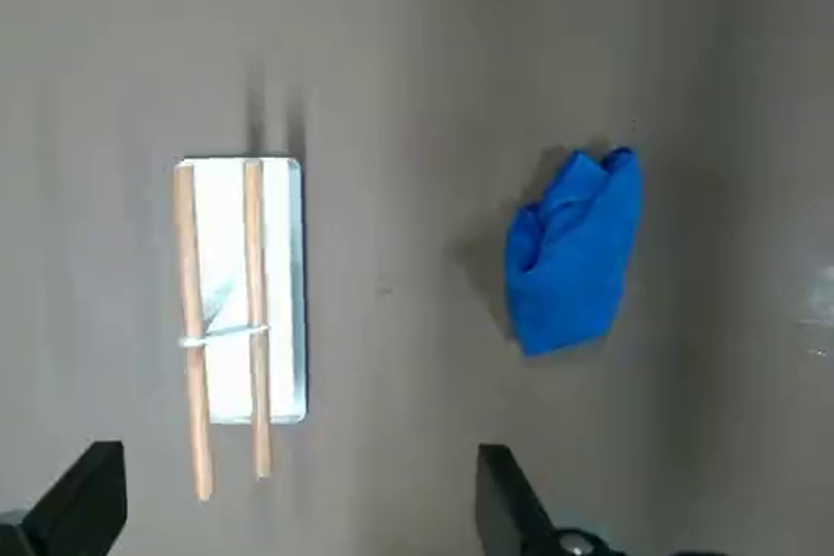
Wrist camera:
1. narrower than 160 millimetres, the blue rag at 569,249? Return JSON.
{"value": true}
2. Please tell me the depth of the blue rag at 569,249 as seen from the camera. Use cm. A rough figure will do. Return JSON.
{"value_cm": 49}
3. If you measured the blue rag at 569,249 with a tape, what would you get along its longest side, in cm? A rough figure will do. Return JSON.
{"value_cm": 17}
